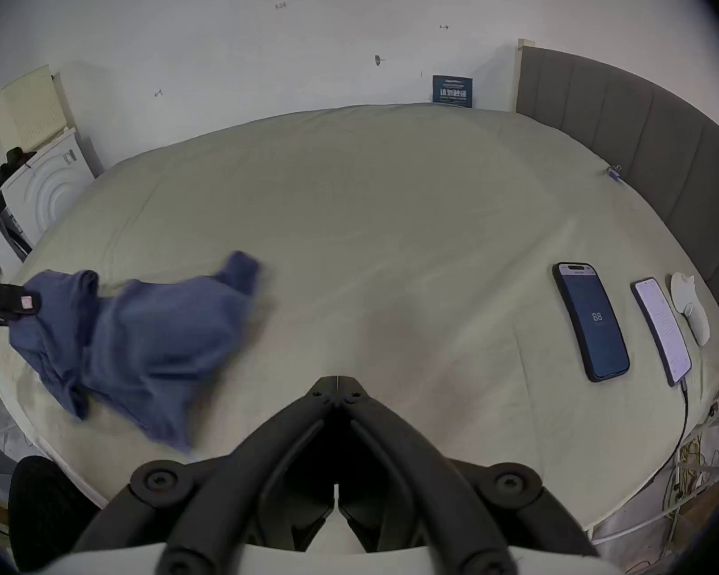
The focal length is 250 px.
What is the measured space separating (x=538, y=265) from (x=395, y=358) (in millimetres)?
209

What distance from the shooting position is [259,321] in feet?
0.773

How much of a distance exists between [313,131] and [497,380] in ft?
2.264

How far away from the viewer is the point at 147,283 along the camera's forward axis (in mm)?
260

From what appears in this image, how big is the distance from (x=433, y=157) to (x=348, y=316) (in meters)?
0.368

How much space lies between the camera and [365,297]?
249mm

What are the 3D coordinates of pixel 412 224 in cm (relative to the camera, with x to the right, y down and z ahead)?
(6.9, -7.9, 31.1)

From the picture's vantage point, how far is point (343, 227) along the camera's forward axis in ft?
1.028

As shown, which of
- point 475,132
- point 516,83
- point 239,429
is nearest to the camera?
point 239,429

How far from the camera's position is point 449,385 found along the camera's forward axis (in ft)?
0.634

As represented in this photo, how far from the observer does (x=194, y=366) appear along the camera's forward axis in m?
0.187

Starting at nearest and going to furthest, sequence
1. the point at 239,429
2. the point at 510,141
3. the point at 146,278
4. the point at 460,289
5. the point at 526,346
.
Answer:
1. the point at 239,429
2. the point at 526,346
3. the point at 460,289
4. the point at 146,278
5. the point at 510,141

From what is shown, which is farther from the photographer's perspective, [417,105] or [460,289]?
[417,105]

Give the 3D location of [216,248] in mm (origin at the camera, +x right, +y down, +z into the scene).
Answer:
(-192, -50, 302)

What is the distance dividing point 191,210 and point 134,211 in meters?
0.216

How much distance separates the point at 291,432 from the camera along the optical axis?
64 mm

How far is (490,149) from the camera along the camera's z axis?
0.453m

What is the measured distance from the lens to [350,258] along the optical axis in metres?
0.281

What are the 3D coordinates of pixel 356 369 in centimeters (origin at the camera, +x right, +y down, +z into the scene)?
(-0.2, 6.9, 20.7)

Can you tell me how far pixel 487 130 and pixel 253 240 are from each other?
2.112ft

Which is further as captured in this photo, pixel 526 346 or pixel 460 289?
pixel 460 289

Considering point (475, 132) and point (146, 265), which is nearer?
point (146, 265)

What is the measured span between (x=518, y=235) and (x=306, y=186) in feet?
1.077
